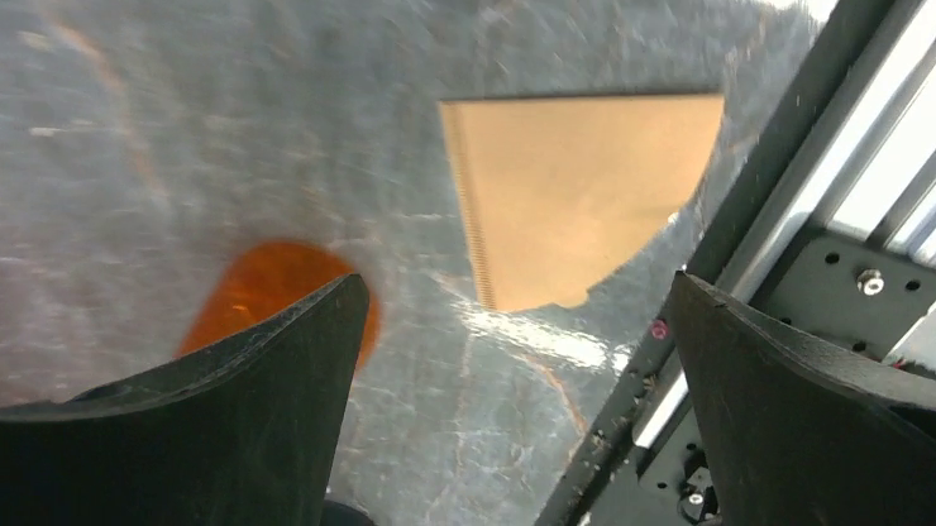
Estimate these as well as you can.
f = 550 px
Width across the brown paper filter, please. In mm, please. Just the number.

106

